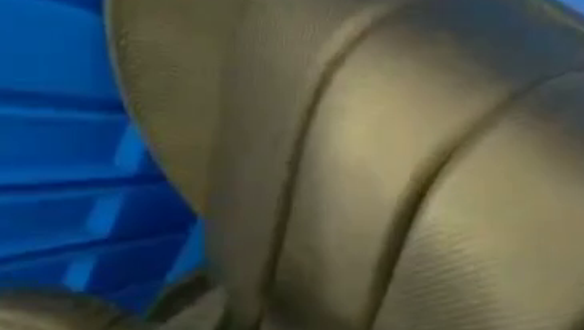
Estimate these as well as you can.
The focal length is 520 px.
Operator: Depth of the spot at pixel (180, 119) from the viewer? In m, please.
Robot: 0.141 meters
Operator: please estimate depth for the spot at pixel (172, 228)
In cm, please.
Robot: 23.2 centimeters
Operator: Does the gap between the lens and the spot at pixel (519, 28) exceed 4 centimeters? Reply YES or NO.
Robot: YES
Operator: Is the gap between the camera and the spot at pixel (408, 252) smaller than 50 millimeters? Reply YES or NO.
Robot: NO
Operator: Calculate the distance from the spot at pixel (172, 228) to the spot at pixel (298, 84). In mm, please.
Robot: 151 millimeters
